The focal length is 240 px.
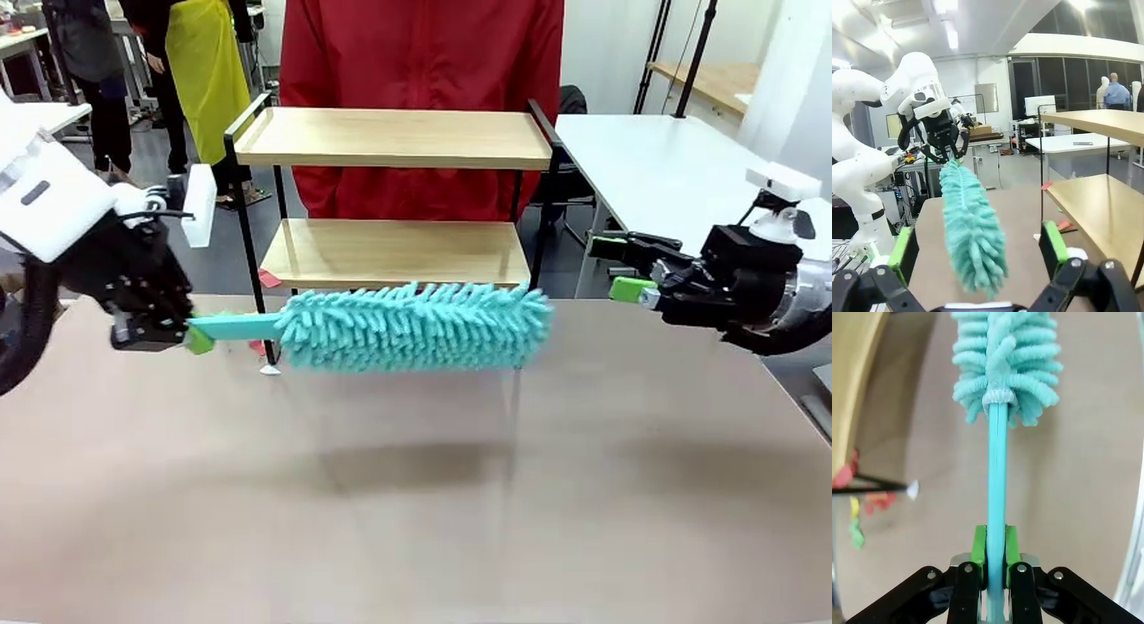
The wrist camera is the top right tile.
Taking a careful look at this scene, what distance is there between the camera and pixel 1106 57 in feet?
20.91

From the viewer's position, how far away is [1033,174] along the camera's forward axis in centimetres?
406.3

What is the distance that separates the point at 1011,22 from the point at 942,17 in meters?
1.21

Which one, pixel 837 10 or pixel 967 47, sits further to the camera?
pixel 967 47

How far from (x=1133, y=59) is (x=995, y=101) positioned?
16.415ft

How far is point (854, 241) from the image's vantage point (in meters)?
0.74

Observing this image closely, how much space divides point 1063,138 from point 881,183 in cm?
199.4

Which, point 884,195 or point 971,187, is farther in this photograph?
point 884,195

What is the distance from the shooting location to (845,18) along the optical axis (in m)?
2.44

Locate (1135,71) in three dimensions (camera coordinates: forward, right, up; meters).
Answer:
(6.791, 5.260, 2.994)

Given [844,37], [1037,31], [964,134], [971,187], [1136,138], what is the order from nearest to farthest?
[1136,138], [971,187], [964,134], [844,37], [1037,31]

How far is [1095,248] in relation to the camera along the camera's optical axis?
1.055 ft

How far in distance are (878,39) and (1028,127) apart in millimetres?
3866

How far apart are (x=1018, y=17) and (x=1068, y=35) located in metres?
3.56

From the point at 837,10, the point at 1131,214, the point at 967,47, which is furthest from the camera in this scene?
the point at 967,47

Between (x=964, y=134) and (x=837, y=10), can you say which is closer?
(x=964, y=134)

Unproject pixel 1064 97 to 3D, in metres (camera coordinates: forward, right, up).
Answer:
(6.988, 2.420, 1.826)

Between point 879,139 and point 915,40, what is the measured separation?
3.01 m

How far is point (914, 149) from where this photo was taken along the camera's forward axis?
9.062 feet

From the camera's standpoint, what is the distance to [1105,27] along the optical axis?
5.94 m

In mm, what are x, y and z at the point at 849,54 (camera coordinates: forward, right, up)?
(3782, -2716, 2061)

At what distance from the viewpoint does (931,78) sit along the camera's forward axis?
56.4 cm

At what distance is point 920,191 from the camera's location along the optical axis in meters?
2.60
